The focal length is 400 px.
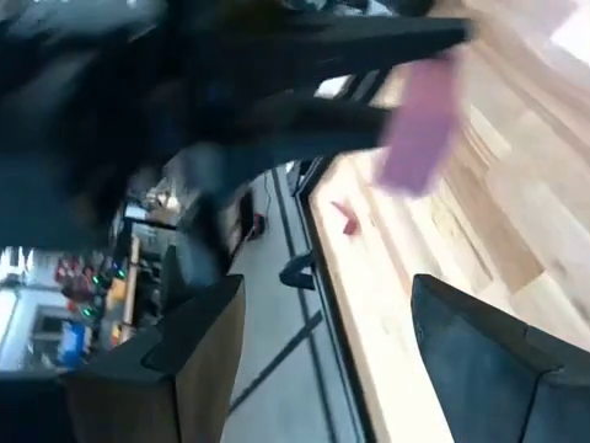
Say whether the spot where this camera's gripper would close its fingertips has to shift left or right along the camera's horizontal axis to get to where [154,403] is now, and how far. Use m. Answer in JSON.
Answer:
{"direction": "left", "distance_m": 0.029}

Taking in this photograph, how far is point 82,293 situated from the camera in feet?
13.039

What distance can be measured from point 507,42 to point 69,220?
46.3cm

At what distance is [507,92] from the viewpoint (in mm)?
406

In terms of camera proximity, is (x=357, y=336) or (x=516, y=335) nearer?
(x=516, y=335)

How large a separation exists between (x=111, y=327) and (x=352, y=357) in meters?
3.543

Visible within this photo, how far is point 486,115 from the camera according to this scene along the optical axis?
42.4cm

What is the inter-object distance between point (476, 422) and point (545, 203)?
0.333 metres

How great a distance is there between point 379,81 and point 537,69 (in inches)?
10.30

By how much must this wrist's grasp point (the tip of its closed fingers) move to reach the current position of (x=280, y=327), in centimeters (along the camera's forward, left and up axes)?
(264.5, 10.9, -71.7)

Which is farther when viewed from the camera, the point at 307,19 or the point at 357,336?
the point at 357,336

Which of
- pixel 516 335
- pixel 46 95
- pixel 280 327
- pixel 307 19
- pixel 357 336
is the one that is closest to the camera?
pixel 516 335

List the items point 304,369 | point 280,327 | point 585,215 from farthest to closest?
1. point 280,327
2. point 304,369
3. point 585,215

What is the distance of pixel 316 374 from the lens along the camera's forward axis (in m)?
2.233

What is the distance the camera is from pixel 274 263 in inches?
121.38

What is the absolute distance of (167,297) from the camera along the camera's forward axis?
3456mm

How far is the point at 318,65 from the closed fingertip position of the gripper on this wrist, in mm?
69

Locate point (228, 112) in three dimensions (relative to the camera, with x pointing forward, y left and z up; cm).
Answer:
(13.5, 2.3, 3.7)

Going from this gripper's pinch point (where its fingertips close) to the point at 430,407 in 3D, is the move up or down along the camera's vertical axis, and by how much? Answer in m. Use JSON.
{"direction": "down", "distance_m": 0.173}

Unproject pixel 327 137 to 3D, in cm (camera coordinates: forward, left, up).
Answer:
(14.6, -1.2, 3.1)

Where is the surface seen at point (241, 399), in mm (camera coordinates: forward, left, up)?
(3097, 419, -1391)

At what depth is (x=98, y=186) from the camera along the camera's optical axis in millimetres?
112

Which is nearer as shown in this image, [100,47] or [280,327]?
[100,47]

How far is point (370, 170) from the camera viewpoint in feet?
1.955

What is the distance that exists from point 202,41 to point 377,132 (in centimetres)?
6.7

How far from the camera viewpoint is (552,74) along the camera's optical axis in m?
0.365

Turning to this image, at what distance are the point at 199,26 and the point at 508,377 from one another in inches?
4.60
